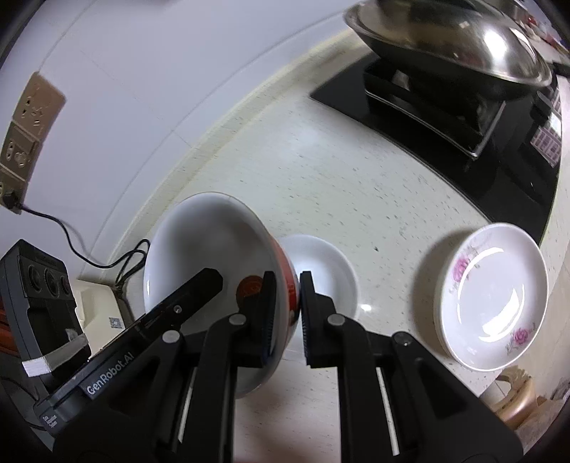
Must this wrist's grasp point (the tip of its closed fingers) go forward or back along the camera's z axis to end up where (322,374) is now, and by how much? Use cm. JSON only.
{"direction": "forward", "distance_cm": 7.5}

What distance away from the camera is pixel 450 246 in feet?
0.66

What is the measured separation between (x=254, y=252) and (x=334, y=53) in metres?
0.45

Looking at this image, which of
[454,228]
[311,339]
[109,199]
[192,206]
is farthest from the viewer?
[109,199]

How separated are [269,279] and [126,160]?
0.32 meters

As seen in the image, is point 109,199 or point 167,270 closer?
point 167,270

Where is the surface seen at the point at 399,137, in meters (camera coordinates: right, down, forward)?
(0.159, -0.133, 0.263)

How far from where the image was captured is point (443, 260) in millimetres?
201

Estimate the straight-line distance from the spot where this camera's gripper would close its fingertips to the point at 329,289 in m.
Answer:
0.12

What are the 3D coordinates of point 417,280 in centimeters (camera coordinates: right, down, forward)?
(14.3, 5.5, 20.6)

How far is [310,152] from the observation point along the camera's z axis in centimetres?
31.8

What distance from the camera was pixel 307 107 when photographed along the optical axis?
35.8 cm

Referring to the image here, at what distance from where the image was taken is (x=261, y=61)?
0.29 m

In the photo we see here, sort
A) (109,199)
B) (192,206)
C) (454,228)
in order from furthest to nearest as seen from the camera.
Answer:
(109,199) > (454,228) > (192,206)

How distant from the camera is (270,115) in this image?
36.0 cm

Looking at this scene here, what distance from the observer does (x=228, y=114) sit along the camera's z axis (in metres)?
0.33

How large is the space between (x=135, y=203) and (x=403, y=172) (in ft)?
1.42

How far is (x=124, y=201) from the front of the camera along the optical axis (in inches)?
11.94

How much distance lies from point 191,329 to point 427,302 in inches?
9.14

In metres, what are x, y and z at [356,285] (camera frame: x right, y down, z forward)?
(0.074, 0.059, 0.222)

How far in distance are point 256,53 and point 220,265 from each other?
34.1cm

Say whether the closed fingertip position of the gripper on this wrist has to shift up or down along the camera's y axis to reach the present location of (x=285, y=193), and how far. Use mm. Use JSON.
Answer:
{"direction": "up", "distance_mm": 89}

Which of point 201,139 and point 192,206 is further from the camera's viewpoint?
point 201,139

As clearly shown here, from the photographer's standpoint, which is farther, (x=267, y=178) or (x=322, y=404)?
(x=267, y=178)

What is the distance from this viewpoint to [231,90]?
11.81 inches

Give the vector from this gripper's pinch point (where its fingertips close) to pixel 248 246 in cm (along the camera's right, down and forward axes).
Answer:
(-2.9, -2.5, 2.3)

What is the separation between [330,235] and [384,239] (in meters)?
0.07
